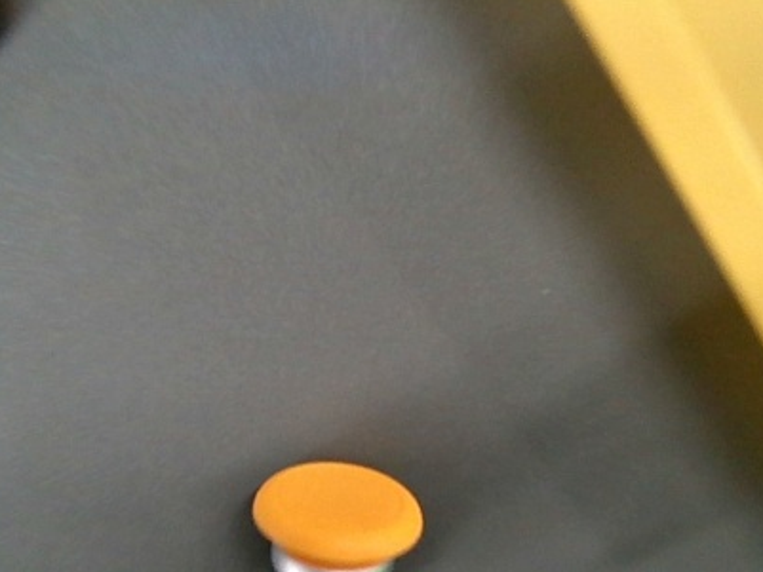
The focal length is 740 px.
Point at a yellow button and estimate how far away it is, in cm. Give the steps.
Location: (337, 515)
Opposite edges: (254, 515), (421, 515)
Apparent size = 421 - 254 = 167 px
Physical size: about 4.0 cm
Depth = focal length * physical size / apparent size = 740 * 4.0 / 167 = 17.7 cm
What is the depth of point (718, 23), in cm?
16.1
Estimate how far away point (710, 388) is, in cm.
18.8
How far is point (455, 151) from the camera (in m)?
0.170
